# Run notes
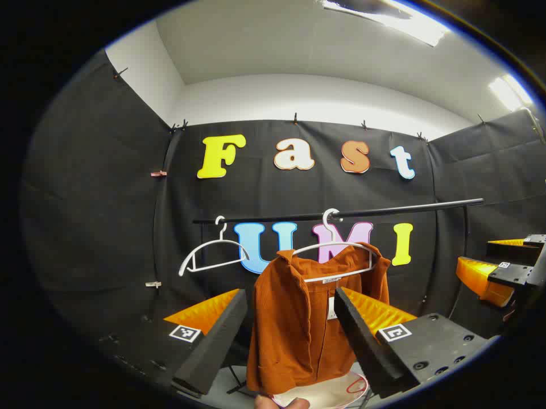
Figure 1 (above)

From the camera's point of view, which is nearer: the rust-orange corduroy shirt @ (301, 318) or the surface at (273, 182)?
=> rust-orange corduroy shirt @ (301, 318)
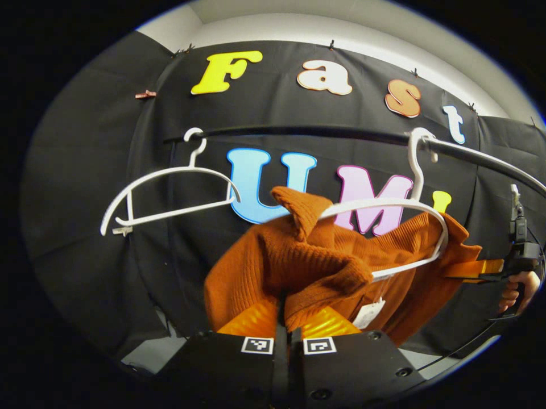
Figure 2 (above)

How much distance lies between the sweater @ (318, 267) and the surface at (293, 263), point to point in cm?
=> 1.7
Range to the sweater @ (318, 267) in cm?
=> 10.6
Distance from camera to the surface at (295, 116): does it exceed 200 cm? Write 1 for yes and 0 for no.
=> 0
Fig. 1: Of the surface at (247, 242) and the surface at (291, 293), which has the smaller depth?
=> surface at (291, 293)
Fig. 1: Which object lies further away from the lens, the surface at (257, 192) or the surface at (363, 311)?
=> surface at (257, 192)
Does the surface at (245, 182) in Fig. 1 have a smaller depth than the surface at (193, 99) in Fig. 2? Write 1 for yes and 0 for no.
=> 0
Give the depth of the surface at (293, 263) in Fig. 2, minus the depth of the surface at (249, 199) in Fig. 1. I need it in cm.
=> -91.3
